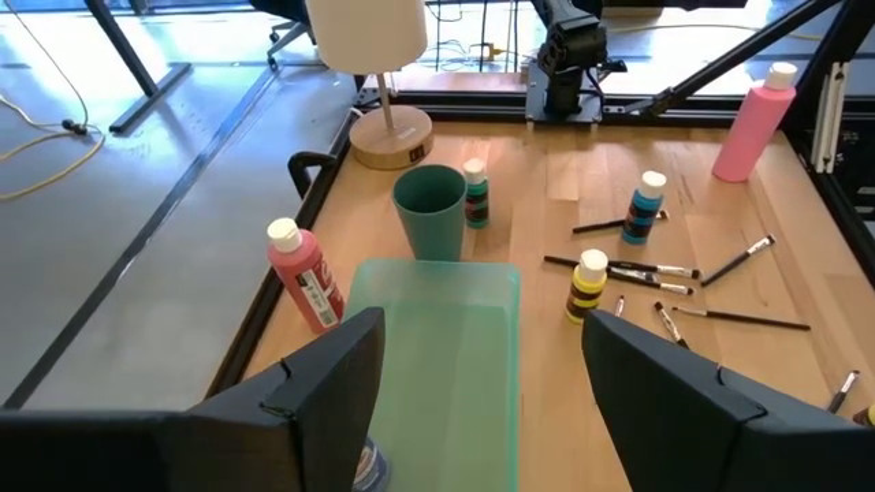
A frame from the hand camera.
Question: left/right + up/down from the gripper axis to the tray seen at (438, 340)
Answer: Left 0.6 in / down 8.6 in

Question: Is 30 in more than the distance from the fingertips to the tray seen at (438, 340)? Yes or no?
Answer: Yes

